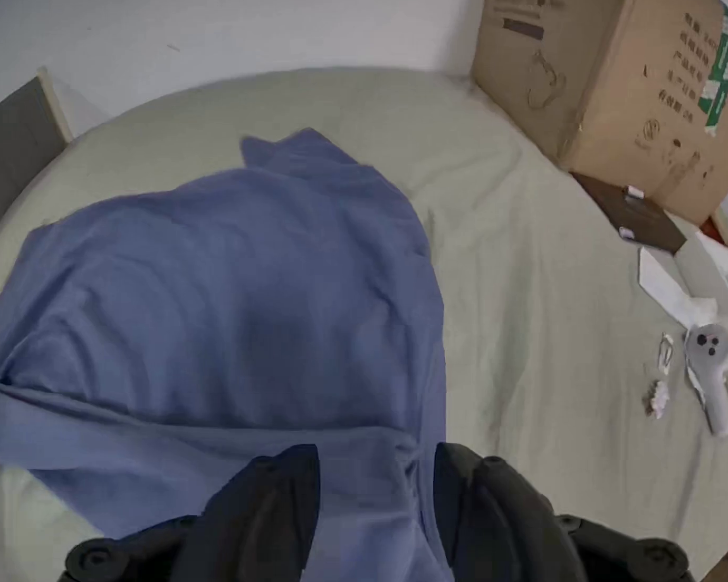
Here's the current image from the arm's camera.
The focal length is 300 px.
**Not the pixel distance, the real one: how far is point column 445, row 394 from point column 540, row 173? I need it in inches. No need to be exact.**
~15 in

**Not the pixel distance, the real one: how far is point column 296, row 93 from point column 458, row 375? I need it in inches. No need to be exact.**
~25 in

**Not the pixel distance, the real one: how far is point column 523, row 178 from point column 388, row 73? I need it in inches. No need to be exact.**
~22 in

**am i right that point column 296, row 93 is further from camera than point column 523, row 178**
Yes

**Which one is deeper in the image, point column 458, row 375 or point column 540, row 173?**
Point column 540, row 173

